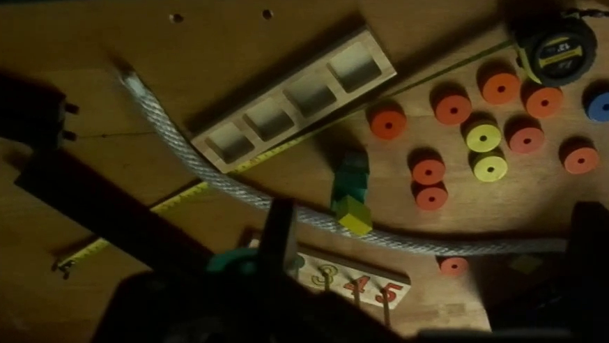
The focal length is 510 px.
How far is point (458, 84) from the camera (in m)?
0.494
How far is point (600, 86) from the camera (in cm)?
49.7
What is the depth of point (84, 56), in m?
0.481
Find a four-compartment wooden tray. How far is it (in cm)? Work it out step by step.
Pixel: (290, 105)
Endpoints: (279, 81), (307, 127)
Span in the image = √((307 - 279)² + (127 - 81)²) = 54 px
Physical span ≈ 5.6 cm
Depth = focal length × physical span / span in the image = 510 × 5.6 / 54 = 52.9 cm
